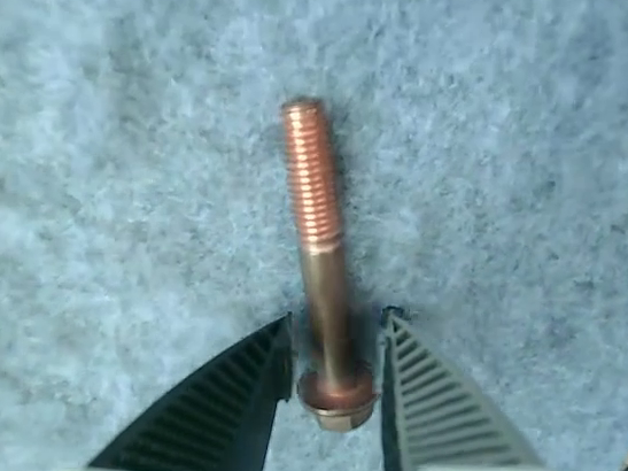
Report the depth value at the copper bolt near 320,247. (in cm)

The copper bolt near 320,247 has a depth from the camera of 10.7 cm.

Could you estimate how much farther the spot at 319,442 is from the camera than the spot at 86,326? (in cm)

The camera's distance to the spot at 319,442 is greater than its distance to the spot at 86,326 by 2.4 cm.

Is the spot at 442,452 more than 4 cm from where the picture was taken?

yes

distance camera the spot at 168,17
(in cm)

The scene depth at the spot at 168,17 is 9.3 cm.

